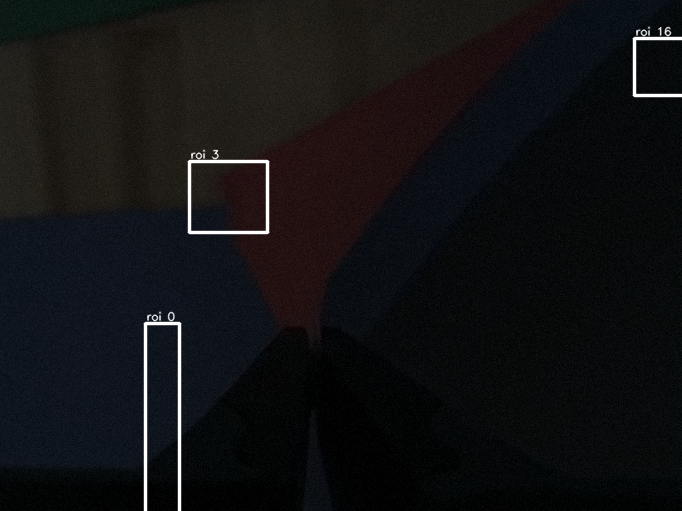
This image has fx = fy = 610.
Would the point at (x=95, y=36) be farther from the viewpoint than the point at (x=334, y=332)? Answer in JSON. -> {"value": true}
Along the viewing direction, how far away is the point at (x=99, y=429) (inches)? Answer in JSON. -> {"value_in": 12.3}
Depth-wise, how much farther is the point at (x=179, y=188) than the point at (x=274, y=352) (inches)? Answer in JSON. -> {"value_in": 7.4}
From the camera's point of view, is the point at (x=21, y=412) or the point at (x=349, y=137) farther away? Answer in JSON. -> {"value": "point at (x=21, y=412)"}
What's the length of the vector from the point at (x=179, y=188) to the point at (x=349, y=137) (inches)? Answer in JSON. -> {"value_in": 3.4}
